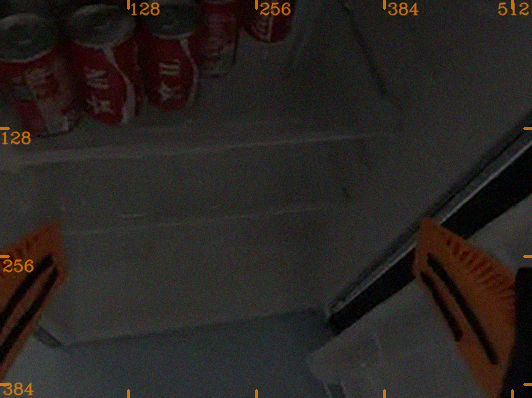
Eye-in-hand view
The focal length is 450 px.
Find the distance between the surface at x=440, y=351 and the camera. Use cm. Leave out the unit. 40.5
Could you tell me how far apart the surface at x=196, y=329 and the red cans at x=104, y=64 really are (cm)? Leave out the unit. 48.8
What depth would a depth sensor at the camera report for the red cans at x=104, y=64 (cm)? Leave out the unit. 35.1
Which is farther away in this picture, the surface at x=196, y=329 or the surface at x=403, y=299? surface at x=196, y=329
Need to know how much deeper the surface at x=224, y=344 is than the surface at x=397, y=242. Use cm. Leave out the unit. 19.0
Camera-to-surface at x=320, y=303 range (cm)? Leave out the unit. 77.7
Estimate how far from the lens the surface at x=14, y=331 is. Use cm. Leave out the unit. 14.7
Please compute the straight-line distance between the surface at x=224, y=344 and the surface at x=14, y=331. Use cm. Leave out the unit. 60.5
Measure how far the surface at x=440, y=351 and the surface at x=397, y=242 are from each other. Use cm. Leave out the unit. 15.1
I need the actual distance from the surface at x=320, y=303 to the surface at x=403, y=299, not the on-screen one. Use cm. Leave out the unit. 36.0
